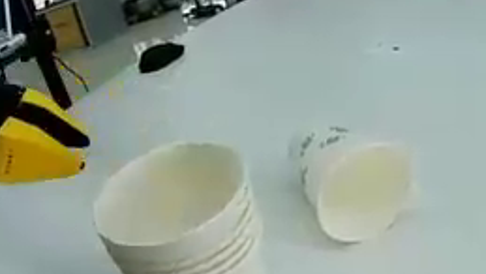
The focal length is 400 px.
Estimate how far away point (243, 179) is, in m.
0.166
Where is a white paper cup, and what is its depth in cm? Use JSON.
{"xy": [357, 181], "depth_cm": 26.3}
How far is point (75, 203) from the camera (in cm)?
38.8
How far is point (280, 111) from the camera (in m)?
0.454
